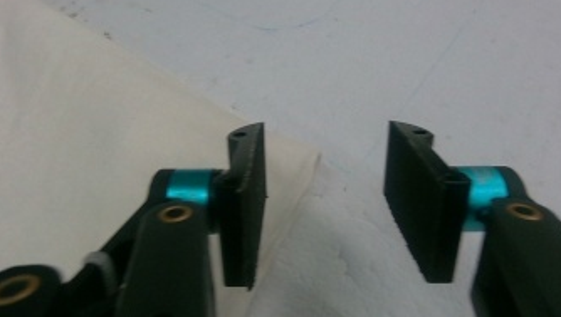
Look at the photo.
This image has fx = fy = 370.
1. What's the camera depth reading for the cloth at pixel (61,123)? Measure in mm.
166mm.
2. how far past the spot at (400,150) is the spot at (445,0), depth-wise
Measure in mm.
130mm.
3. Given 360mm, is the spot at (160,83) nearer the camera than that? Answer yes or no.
Yes.
